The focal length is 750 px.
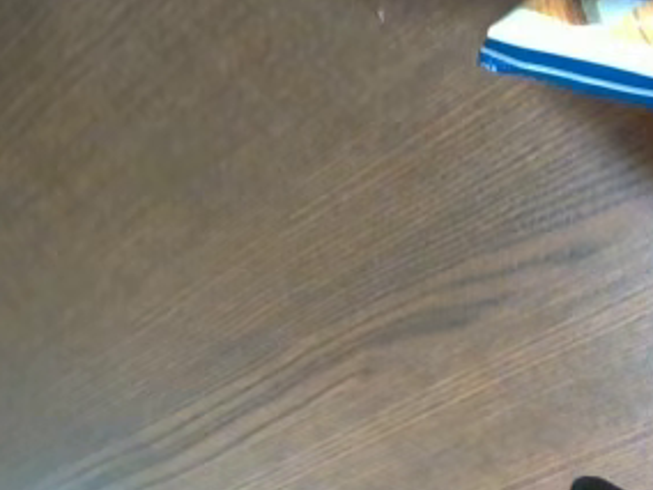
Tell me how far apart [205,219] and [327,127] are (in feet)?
0.21

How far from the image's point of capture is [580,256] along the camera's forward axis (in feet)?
0.96

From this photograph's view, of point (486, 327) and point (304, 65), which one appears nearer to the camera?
point (304, 65)

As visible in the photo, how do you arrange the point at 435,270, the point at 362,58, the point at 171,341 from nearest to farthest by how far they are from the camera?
the point at 362,58
the point at 435,270
the point at 171,341

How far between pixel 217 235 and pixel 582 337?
0.481 feet

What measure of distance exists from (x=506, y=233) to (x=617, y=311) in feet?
0.16

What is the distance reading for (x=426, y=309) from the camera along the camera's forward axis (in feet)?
1.01

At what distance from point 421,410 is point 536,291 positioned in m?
0.07

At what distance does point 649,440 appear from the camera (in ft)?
1.02

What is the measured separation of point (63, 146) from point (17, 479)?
18.3cm

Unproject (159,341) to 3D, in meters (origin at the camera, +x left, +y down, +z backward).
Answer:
(0.076, 0.044, -0.331)

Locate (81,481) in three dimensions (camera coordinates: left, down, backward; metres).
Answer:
(0.124, 0.120, -0.363)

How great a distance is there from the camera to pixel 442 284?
0.30 m

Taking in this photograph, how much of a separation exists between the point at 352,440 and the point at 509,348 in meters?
0.08

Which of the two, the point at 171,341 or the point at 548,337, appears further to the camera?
the point at 171,341

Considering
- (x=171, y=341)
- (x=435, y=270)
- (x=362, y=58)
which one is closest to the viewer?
(x=362, y=58)

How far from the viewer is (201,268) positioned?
0.32m

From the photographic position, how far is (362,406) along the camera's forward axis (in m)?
0.33

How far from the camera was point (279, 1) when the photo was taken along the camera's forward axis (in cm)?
27.8

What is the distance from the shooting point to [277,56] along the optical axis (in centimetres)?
28.5

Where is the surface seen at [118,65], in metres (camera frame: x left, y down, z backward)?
(0.085, -0.073, -0.294)

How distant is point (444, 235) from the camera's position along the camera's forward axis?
297mm

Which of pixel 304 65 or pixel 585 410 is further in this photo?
pixel 585 410
